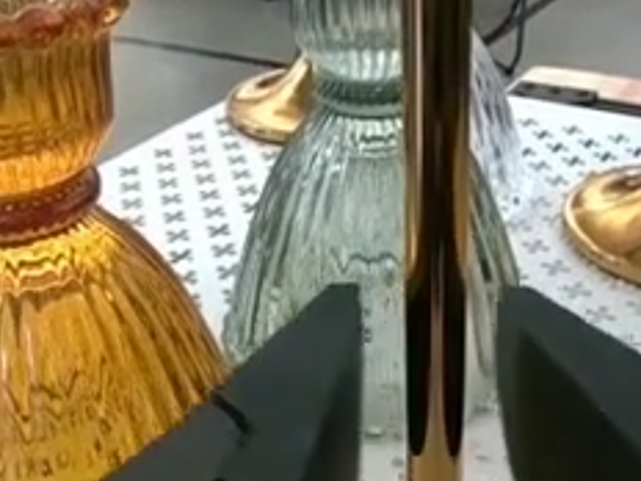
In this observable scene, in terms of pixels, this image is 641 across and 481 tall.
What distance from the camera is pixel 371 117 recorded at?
17.3cm

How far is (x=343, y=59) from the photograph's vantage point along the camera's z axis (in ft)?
0.54

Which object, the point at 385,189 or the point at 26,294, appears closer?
the point at 26,294

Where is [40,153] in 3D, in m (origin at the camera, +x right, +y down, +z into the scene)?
(-0.039, -0.012, 0.124)

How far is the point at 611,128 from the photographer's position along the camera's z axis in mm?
305

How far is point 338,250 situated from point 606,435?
0.396 feet

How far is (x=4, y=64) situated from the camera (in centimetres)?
11.3

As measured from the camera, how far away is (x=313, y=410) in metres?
0.07

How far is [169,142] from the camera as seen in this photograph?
0.991ft

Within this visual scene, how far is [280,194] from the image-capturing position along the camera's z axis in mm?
189

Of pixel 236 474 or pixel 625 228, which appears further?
pixel 625 228

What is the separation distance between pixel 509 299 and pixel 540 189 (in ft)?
0.56

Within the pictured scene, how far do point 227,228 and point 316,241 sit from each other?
6.9 centimetres

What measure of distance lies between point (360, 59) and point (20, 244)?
6.8 cm

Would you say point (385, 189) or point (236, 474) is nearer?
point (236, 474)

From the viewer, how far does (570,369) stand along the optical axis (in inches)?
3.21

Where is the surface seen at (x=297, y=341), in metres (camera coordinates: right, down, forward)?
(-0.002, 0.010, 0.089)

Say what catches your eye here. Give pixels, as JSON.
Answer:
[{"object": "grey-green glass holder", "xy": [341, 186]}, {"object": "amber ribbed glass holder", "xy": [26, 269]}, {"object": "thin brass candle stick holder", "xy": [415, 76]}]
